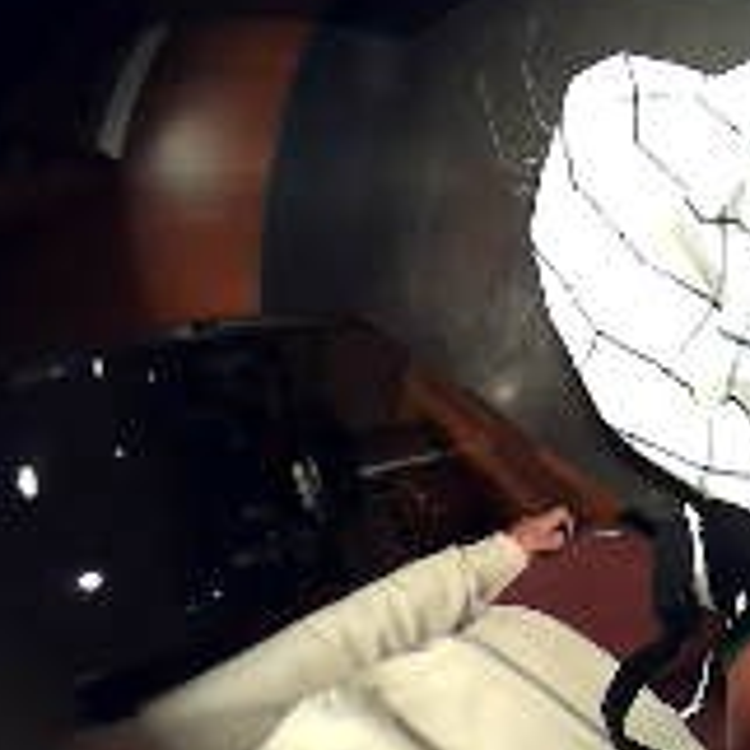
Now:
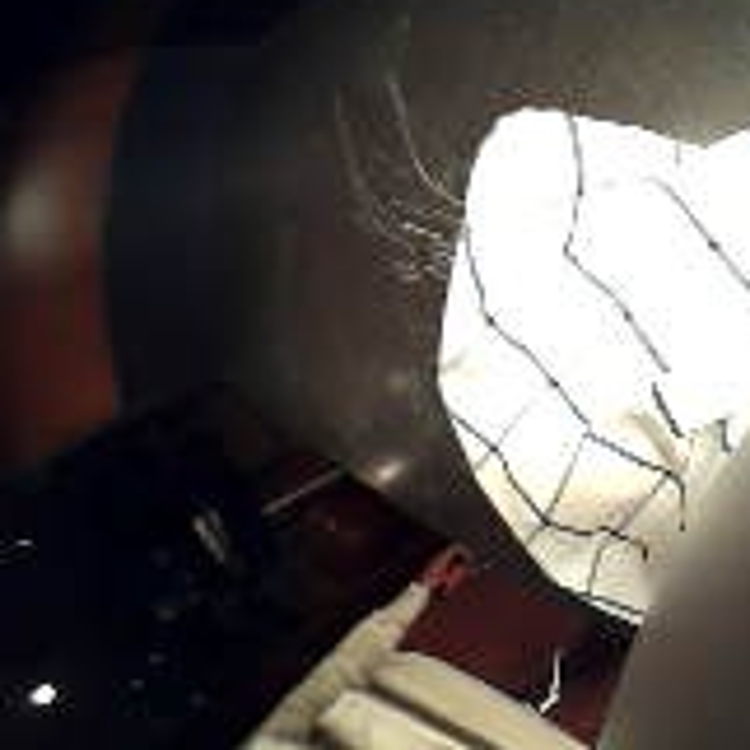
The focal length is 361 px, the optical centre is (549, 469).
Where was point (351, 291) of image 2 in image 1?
[480, 215]
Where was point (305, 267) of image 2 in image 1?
[445, 202]
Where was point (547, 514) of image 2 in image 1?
[604, 348]
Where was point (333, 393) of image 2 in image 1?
[449, 302]
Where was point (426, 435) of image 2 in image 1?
[519, 327]
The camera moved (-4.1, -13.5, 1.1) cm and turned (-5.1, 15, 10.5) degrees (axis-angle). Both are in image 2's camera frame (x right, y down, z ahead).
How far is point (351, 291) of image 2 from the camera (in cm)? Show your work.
Match in image 1: (480, 215)
Lens distortion: too large to triangulate
Estimated depth ≈ 28.4 cm
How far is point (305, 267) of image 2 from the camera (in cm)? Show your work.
Match in image 1: (445, 202)
Lens distortion: too large to triangulate
Estimated depth ≈ 29.7 cm
